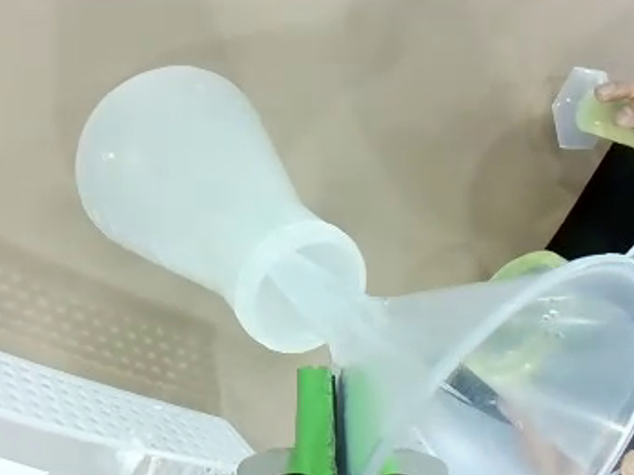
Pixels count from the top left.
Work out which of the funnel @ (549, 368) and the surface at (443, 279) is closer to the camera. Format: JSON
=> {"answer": "funnel @ (549, 368)"}
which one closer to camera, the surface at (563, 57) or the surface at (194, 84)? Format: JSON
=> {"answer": "surface at (194, 84)"}
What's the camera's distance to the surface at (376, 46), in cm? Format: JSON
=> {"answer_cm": 39.1}
